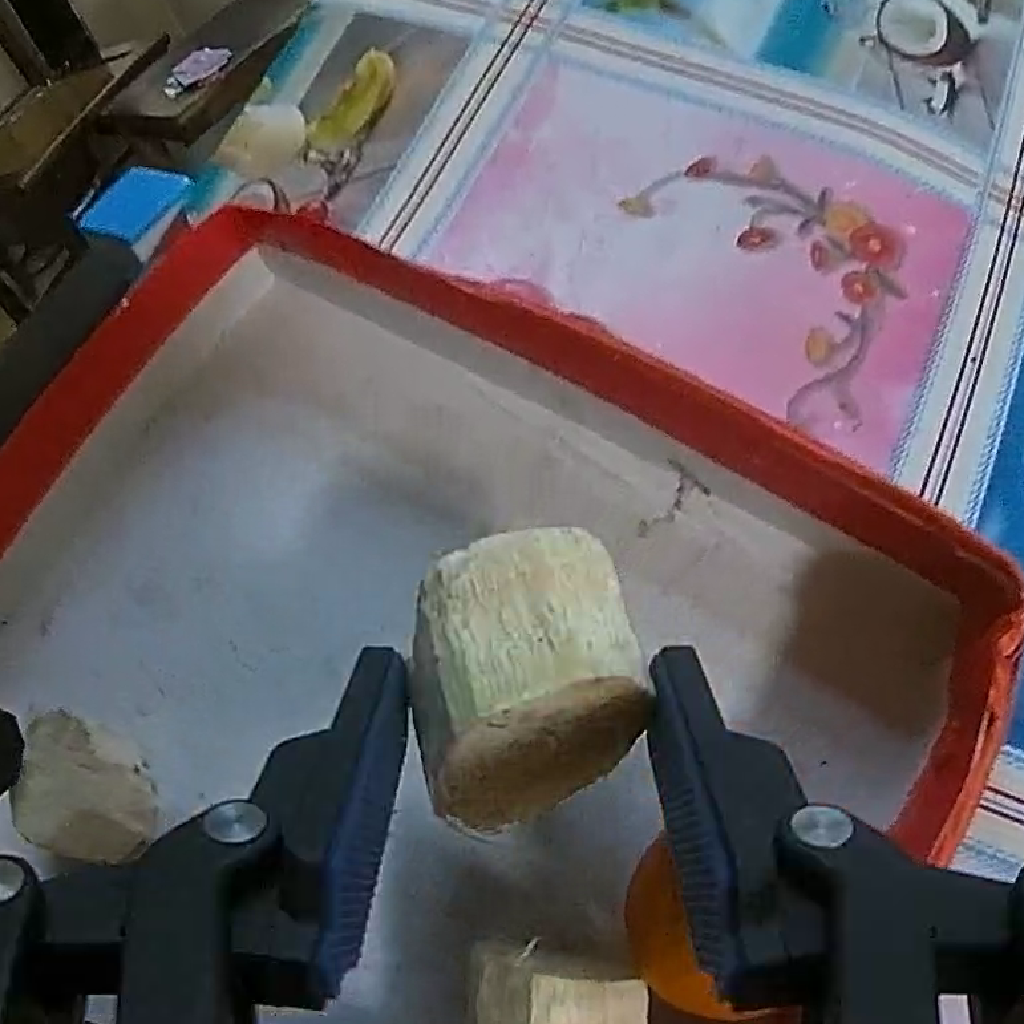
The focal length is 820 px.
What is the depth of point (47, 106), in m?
1.109
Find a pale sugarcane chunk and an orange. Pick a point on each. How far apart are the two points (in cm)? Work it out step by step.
Pale sugarcane chunk: at (527, 656), depth ≈ 10.3 cm
Orange: at (660, 943), depth ≈ 9.5 cm
Difference across the image ≈ 4.3 cm
Depth difference = 10.3 − 9.5 = 0.8 cm
Total distance = √(difference across the image² + depth difference²) = √(4.3² + 0.8²) = 4.4 cm
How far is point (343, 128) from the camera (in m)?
0.208
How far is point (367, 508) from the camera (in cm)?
16.3
